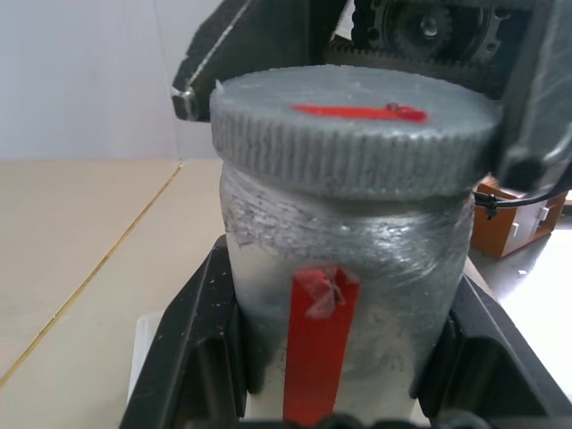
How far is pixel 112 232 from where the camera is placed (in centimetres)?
40.9

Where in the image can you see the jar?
(349,295)

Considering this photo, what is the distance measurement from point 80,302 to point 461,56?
338 millimetres

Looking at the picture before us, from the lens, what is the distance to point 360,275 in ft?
0.175

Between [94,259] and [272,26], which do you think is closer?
[272,26]

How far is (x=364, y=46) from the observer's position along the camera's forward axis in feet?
0.323

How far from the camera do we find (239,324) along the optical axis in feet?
0.214

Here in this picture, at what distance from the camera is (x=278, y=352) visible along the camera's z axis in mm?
62

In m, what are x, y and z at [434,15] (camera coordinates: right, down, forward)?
(0.039, -0.053, 0.091)

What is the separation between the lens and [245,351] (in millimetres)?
69

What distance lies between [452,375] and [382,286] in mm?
26

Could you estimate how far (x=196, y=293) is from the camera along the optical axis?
0.066 metres

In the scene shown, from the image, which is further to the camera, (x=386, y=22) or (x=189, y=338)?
(x=386, y=22)

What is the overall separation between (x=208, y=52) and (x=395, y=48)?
6.0 cm

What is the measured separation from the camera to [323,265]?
0.054m

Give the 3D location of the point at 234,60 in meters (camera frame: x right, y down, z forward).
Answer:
(-0.009, -0.028, 0.064)

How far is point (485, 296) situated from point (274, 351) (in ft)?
0.137

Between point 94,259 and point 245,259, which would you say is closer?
point 245,259
